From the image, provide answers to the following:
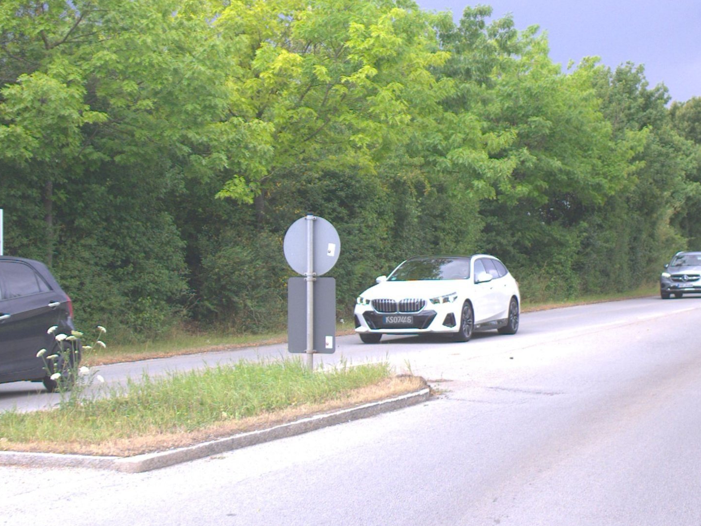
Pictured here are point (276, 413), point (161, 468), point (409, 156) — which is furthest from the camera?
point (409, 156)

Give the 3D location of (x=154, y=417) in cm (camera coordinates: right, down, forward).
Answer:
(-148, 115, 1257)

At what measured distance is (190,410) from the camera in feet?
42.8

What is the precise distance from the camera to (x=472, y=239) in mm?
45729

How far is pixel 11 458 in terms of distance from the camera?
1112 centimetres

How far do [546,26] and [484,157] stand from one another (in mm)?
10746

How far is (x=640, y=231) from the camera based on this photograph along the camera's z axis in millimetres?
63184

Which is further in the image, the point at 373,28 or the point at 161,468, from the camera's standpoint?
the point at 373,28

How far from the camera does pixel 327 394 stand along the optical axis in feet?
49.0

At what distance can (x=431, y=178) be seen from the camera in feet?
132

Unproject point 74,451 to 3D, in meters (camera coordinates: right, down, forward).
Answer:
(-1.82, 1.23, 10.98)

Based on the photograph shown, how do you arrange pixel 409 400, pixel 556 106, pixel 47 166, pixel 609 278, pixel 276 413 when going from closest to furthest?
pixel 276 413 → pixel 409 400 → pixel 47 166 → pixel 556 106 → pixel 609 278

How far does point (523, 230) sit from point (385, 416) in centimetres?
3856

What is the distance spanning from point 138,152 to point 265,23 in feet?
22.0

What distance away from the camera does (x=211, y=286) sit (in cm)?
3435

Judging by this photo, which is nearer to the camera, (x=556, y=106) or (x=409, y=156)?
(x=409, y=156)

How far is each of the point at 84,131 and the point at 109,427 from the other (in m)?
13.9

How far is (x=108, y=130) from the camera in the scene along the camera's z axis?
2862 cm

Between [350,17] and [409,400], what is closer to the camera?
[409,400]

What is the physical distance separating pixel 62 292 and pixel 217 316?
15506 millimetres

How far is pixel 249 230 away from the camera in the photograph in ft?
111

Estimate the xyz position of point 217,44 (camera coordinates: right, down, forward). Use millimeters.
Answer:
(-2234, -3626, 27997)

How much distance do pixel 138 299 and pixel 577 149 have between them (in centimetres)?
2571
